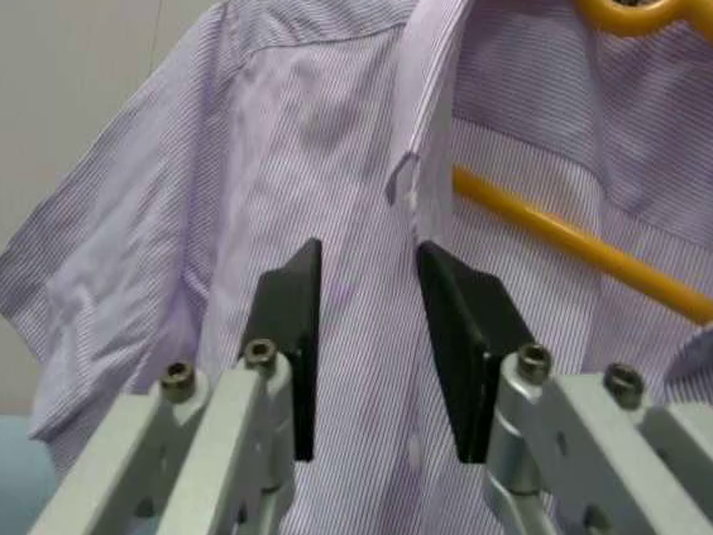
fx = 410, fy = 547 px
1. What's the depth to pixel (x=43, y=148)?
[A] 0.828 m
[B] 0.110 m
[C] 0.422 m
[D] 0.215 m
C
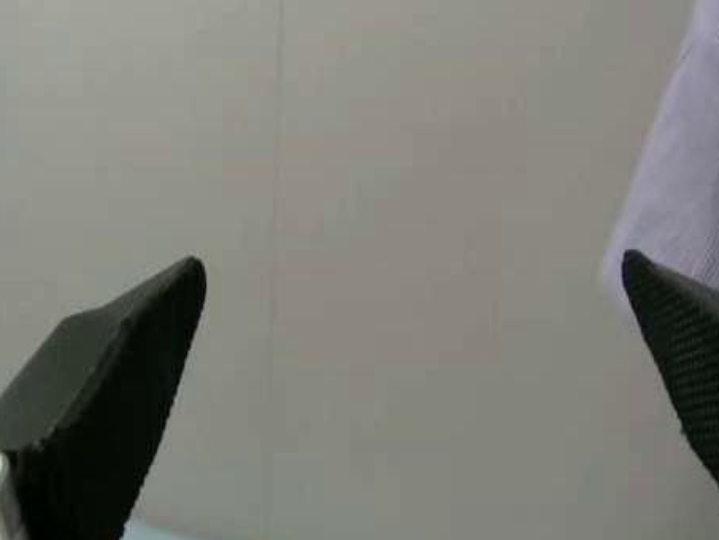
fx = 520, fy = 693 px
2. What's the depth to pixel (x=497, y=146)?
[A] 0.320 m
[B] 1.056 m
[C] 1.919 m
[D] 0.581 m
D
